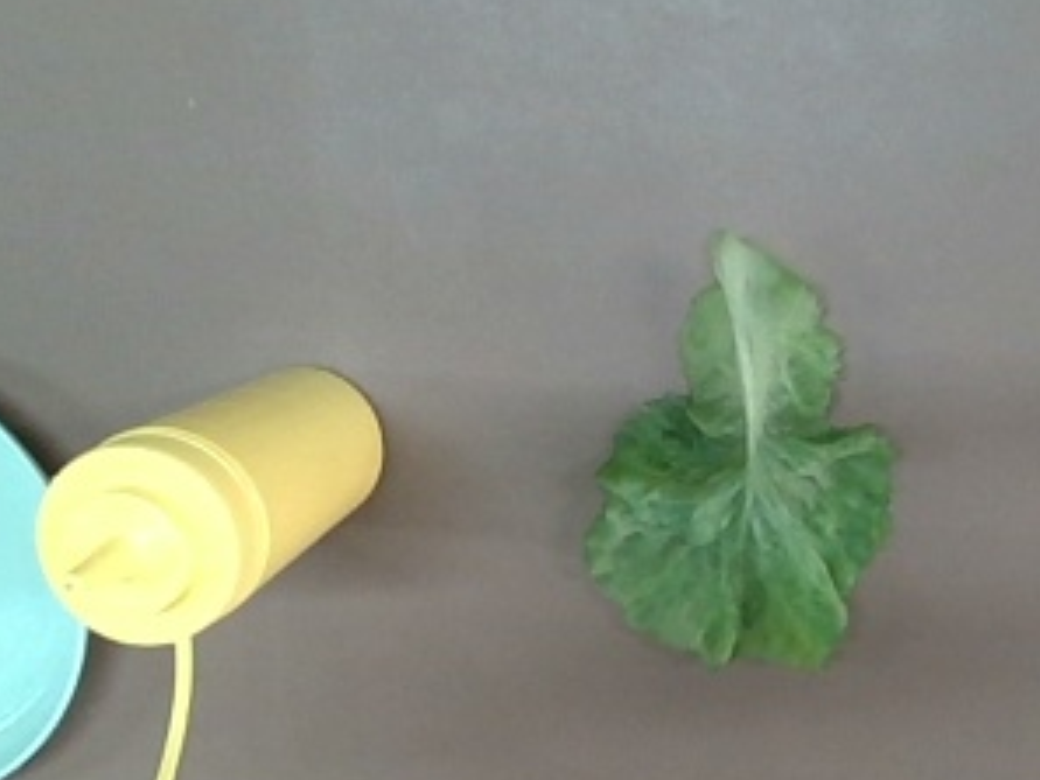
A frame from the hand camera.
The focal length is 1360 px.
How far should the jaws open to grab the lettuce leaf?
Around 0.110 metres
Could you estimate how far the yellow squeeze bottle is from the camera?
Around 0.392 metres
